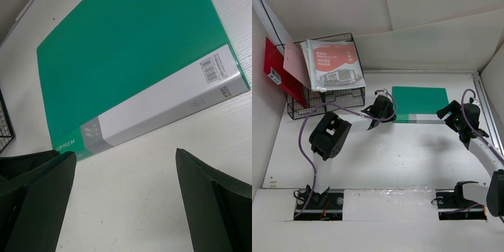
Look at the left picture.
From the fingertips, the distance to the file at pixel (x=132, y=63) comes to 15.4 cm.
